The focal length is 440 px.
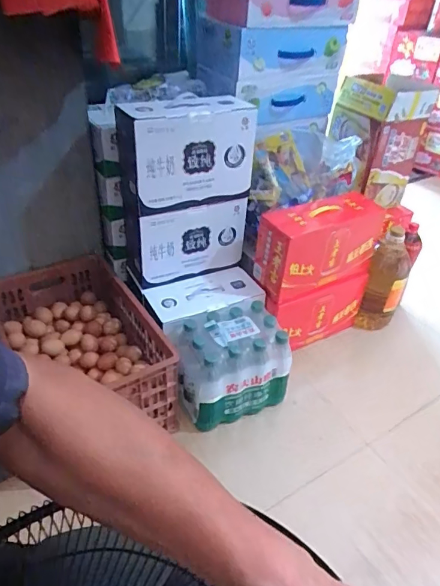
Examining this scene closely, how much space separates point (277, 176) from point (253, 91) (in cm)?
24.5

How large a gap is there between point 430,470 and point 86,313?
3.063 feet

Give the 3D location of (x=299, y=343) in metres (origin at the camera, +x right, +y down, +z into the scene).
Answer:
(0.233, 0.149, 1.300)

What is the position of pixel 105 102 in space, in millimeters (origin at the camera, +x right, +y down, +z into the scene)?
(-289, -484, 1122)

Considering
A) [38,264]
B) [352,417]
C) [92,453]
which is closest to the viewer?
[92,453]

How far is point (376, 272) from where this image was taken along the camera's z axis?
133.8cm

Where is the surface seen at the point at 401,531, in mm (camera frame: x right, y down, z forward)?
(386, 507, 943)

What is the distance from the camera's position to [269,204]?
1.234m

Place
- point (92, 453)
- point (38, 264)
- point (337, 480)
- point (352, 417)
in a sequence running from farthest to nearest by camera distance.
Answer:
point (38, 264) > point (352, 417) > point (337, 480) > point (92, 453)

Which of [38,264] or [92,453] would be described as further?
[38,264]

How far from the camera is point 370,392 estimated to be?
1180 millimetres

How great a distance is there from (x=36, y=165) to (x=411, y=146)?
1052 millimetres

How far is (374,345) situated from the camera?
1.310 metres

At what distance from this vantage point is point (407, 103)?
1225mm

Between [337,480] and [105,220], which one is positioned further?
[105,220]

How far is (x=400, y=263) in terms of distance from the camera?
4.284 ft

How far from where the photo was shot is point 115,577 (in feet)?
1.041

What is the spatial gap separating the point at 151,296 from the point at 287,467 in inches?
21.36

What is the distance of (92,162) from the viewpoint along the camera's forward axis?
1.090 meters

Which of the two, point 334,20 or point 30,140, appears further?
point 334,20

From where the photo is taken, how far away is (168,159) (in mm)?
975

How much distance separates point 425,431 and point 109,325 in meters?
0.855

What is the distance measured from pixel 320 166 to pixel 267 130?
26.6cm
